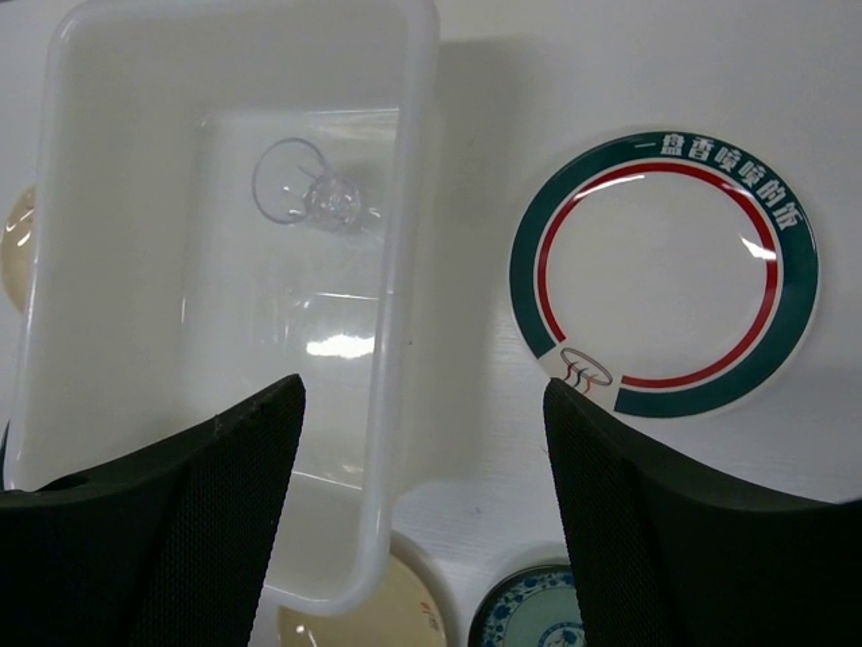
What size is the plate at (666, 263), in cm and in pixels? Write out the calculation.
Physical size ≈ 19.8 cm
Edge pixels: (514, 312), (812, 238)
Size in pixels = √((812 − 514)² + (312 − 238)²) = 307 px
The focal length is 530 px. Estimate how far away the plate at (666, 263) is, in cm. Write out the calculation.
Distance from the camera = focal length × physical size ÷ size in pixels = 530 × 19.8 ÷ 307 = 34.2 cm
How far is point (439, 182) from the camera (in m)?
0.426
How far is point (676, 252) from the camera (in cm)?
36.8
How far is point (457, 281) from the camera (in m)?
0.419
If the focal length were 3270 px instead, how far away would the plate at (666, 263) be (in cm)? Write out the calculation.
Distance from the camera = focal length × physical size ÷ size in pixels = 3270 × 19.8 ÷ 307 = 210.9 cm
